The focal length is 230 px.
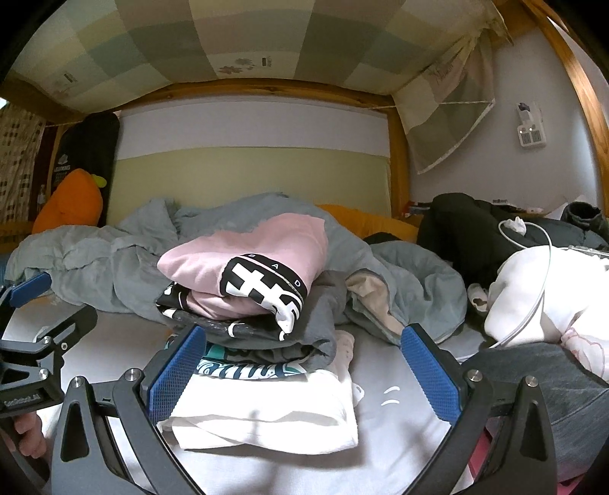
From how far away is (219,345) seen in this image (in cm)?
17.4

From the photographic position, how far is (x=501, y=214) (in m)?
0.351

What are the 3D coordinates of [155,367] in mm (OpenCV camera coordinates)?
(-55, 41, 67)

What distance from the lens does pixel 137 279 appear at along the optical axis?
1.359ft

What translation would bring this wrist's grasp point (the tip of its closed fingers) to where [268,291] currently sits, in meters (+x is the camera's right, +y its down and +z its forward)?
(-0.023, -0.016, 0.010)

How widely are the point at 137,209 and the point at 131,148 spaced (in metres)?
0.373

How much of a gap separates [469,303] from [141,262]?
70.4 centimetres

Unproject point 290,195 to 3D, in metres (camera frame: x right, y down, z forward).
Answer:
(-0.059, -0.272, 1.014)

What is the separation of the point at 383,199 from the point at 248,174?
662mm

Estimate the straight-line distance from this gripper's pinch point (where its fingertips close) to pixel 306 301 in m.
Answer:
0.052

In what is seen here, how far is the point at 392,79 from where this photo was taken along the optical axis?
766 millimetres

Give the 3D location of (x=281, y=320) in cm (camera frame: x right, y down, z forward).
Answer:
(-1.4, 3.9, 13.9)

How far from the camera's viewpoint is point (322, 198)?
1044 mm

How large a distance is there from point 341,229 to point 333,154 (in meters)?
0.623

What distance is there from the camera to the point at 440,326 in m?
0.322

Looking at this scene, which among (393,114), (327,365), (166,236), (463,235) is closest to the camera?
(327,365)

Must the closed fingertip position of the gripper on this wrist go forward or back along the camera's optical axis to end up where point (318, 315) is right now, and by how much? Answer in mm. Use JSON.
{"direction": "forward", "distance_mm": 39}

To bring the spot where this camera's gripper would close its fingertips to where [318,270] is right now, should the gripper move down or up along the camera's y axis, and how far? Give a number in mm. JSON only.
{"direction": "up", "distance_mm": 23}

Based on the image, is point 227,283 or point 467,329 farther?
point 467,329

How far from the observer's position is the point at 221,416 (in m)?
0.132

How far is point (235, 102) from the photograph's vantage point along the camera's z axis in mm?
912

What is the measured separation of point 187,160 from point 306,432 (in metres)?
1.101

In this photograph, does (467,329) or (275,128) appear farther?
(275,128)

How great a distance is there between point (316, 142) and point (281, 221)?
89.7 cm

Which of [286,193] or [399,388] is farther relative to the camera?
[286,193]

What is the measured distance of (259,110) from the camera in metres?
0.943

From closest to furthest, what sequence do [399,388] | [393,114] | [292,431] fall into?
[292,431], [399,388], [393,114]
